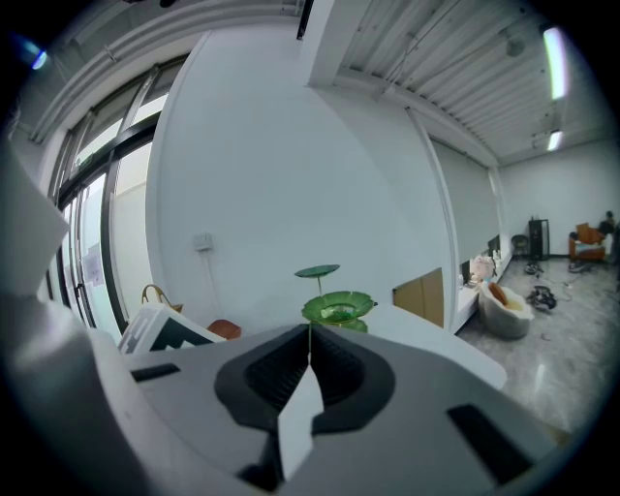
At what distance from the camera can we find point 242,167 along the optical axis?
2.320 feet

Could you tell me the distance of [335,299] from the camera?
46.4cm

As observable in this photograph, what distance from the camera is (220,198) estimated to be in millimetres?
683

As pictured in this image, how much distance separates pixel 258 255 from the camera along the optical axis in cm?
72.8

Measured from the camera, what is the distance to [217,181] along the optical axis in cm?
67.8

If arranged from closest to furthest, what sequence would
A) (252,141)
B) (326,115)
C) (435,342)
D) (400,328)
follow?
1. (435,342)
2. (400,328)
3. (252,141)
4. (326,115)

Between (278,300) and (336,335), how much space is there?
0.723m

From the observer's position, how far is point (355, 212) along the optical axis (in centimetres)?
85.0

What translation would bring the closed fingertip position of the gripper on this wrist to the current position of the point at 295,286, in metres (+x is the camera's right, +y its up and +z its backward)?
(-0.075, -0.141, -0.662)

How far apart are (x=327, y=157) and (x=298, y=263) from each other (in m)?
0.675

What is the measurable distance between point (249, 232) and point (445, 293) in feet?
5.461

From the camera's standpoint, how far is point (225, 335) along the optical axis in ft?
1.820

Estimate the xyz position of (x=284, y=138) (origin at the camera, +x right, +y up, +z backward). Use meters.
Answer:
(-0.165, 0.687, -0.756)

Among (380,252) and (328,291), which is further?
(380,252)

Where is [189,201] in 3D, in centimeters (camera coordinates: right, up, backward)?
(-66.9, 26.6, -64.3)

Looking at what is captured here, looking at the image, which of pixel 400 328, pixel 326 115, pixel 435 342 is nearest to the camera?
pixel 435 342

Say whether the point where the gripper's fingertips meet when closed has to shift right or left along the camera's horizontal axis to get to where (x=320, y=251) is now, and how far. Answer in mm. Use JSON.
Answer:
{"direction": "right", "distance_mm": 56}

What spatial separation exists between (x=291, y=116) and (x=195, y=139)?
63.4 cm

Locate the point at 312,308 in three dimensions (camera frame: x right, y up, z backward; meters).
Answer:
(0.003, -0.176, -0.422)

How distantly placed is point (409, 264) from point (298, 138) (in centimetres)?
114.5

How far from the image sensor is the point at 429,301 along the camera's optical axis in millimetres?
976

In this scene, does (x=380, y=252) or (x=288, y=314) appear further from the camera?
(x=380, y=252)

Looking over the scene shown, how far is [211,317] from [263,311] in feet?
0.962

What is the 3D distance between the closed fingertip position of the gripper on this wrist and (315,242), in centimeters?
69.4

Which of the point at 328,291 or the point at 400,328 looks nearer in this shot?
the point at 400,328

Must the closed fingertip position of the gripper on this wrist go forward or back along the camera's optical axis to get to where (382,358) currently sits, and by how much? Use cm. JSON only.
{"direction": "back", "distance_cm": 5.2}

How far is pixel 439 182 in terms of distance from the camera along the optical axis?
1.066 meters
